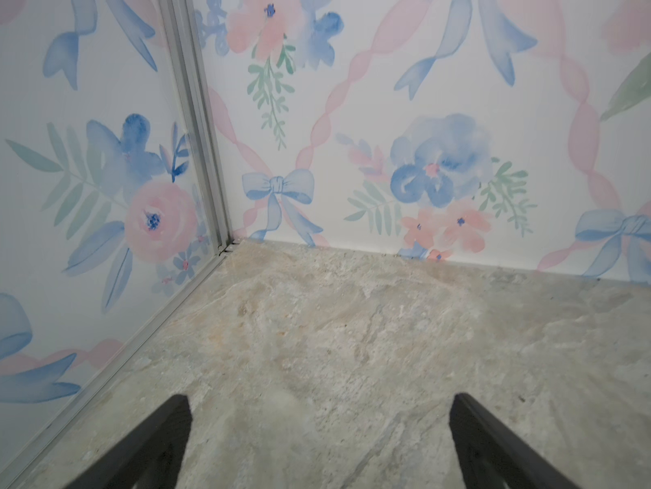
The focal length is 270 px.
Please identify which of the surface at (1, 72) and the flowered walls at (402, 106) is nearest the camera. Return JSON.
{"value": "surface at (1, 72)"}
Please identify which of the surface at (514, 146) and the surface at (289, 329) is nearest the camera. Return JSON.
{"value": "surface at (289, 329)"}
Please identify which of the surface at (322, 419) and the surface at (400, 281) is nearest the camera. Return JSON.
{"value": "surface at (322, 419)"}
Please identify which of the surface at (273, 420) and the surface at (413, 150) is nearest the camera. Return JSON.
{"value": "surface at (273, 420)"}
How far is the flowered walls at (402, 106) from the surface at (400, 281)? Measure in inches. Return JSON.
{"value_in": 9.7}
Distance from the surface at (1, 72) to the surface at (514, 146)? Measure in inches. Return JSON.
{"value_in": 23.0}
